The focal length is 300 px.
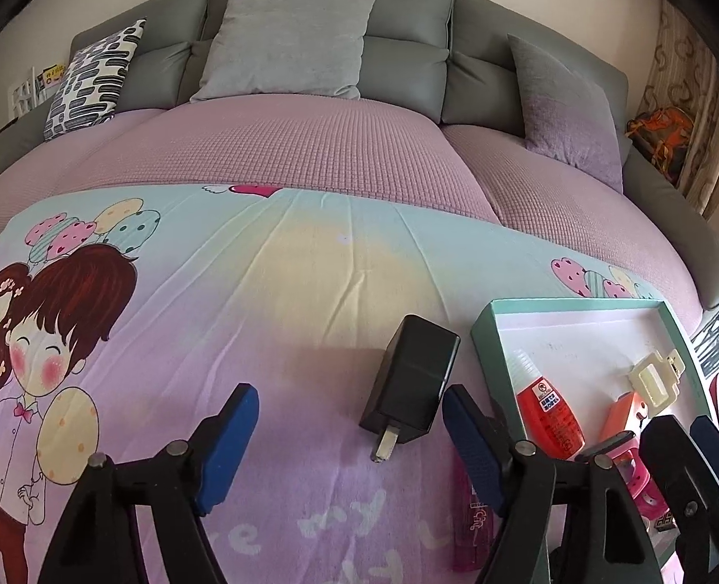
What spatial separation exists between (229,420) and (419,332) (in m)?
0.091

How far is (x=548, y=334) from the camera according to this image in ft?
0.627

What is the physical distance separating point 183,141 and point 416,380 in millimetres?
461

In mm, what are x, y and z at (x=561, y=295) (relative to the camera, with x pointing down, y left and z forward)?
(0, -183, 226)

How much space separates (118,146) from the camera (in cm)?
36.1

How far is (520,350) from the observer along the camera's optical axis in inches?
6.47

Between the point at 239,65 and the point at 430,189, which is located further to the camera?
the point at 239,65

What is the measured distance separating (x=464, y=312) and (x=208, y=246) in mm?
191

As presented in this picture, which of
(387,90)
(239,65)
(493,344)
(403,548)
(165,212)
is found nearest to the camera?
(403,548)

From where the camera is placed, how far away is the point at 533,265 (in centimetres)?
24.8

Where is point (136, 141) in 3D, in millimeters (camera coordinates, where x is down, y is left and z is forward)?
(-278, 389, 370)

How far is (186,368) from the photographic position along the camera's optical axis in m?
0.141

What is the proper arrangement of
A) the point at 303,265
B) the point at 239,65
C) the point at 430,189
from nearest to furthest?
the point at 303,265, the point at 430,189, the point at 239,65

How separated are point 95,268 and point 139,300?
69 mm

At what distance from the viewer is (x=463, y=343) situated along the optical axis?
180 millimetres

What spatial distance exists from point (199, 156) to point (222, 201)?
0.152 m

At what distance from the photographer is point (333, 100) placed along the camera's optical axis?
54.1 cm

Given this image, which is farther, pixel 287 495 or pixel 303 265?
pixel 303 265

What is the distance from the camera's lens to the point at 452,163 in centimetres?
40.9

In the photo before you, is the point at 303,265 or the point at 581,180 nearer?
the point at 303,265

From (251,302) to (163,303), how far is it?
62 millimetres

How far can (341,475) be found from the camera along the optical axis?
0.121 metres

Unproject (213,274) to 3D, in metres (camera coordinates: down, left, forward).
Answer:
(-0.013, 0.099, 0.187)
